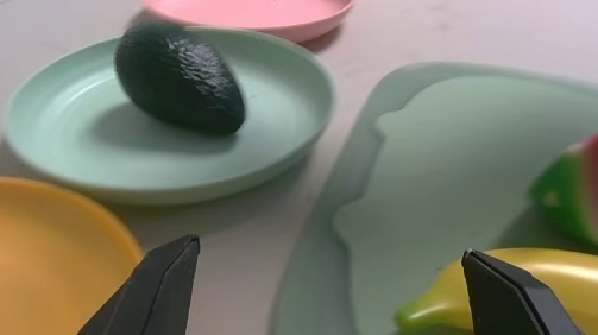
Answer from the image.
From the avocado at <175, 75>, in which camera directions and by how much does the pink plate at <296, 0> lie? Left/right, up/down, forward/back please.
7.1 cm to the right, 13.9 cm up, 18.9 cm forward

Considering the gripper fingers open to 10 cm, is the avocado at <175, 75> too wide to fit between them? Yes or no?
no

